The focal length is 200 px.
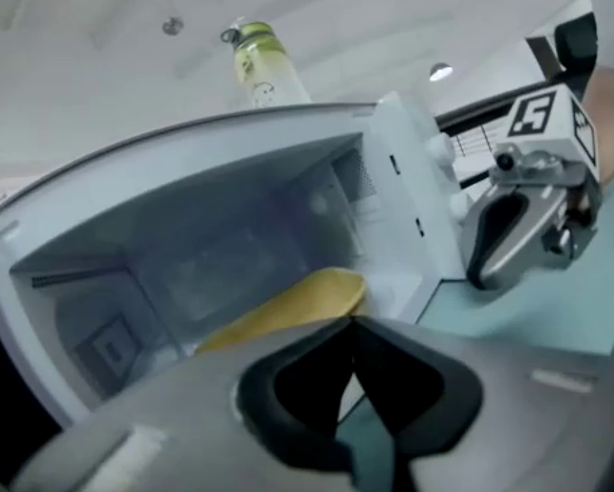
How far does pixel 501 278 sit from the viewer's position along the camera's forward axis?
0.339 ft

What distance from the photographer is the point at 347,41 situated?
2.78m

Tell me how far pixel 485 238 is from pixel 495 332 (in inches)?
3.76

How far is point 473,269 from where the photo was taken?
0.12 m

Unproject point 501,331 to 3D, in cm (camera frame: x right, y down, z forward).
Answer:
(17.5, 8.8, 13.4)

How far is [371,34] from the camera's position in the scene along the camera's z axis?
2648mm

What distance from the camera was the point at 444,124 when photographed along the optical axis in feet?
1.45

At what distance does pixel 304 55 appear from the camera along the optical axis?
3.00 meters

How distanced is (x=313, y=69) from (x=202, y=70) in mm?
2285

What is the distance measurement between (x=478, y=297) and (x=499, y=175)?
14.0 cm

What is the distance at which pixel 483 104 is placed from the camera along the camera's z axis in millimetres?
391

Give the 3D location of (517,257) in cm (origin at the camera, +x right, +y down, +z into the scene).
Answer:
(14.1, 1.3, 9.5)

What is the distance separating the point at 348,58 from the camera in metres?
3.28

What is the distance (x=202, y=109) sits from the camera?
11.243ft

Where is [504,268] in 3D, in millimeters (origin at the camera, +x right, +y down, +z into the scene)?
(132, 20, 101)
